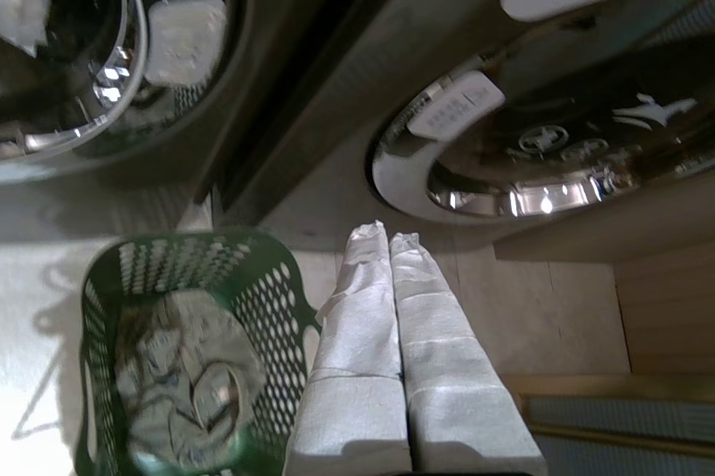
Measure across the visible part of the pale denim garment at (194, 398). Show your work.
True span ~ 29.3 cm
Edges: (172, 293), (209, 467)
Span in pixels = sqrt((209 - 172)**2 + (467 - 293)**2) = 178 px
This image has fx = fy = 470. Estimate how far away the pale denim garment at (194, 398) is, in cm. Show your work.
Distance = focal length * true span / span in pixels = 470 * 29.3 / 178 = 77.4 cm
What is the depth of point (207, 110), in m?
0.481
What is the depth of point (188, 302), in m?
0.809
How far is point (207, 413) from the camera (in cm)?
79.4
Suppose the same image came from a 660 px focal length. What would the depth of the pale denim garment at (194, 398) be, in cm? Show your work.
Distance = focal length * true span / span in pixels = 660 * 29.3 / 178 = 108.6 cm
